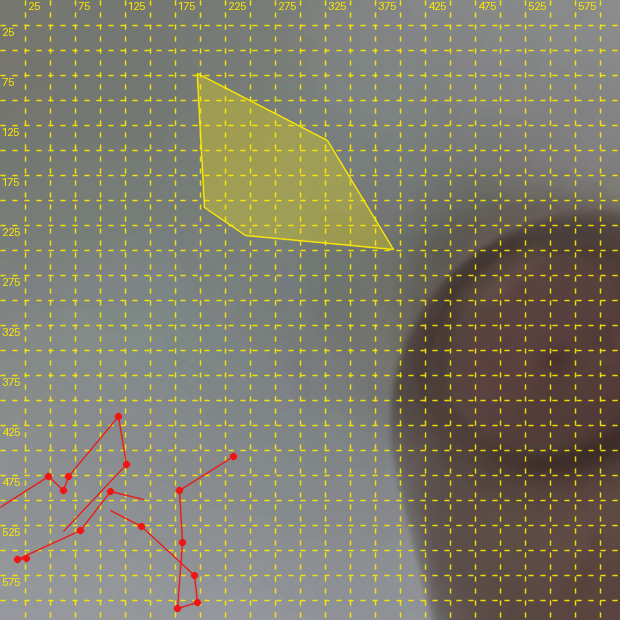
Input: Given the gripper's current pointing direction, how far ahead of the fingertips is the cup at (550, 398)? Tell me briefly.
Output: Looks like 54 millimeters.
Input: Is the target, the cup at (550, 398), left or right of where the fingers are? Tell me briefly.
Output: Right for the cup at (550, 398).
